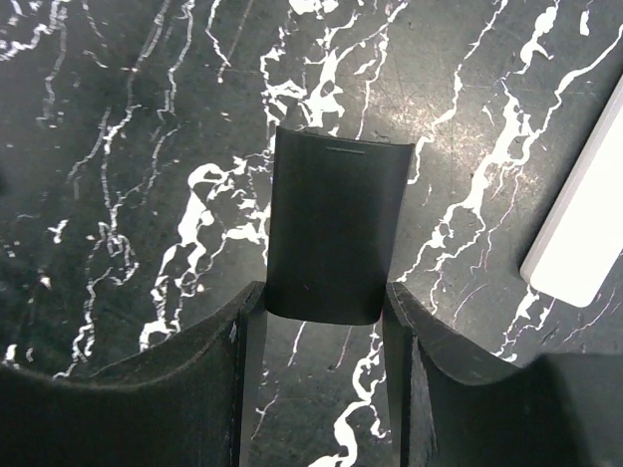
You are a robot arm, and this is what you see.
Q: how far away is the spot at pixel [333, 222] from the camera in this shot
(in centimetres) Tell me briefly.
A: Somewhere near 13.2cm.
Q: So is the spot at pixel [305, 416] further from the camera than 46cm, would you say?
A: No.
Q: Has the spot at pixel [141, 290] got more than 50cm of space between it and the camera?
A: No.
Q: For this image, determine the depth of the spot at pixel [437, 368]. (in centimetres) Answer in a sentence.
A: It's about 7.1cm away.
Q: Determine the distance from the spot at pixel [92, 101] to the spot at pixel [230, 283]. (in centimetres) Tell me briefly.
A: 12.8cm
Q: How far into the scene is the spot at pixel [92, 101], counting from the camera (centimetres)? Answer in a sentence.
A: I'd say 25.1cm.
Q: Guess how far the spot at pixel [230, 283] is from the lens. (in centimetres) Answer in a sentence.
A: It's roughly 26.3cm from the lens.
